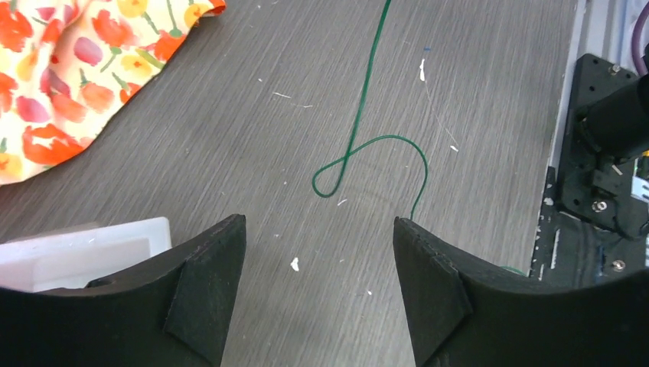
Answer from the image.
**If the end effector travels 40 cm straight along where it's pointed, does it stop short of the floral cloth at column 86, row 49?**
No

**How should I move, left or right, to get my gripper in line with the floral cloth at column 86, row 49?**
I'm going with left.

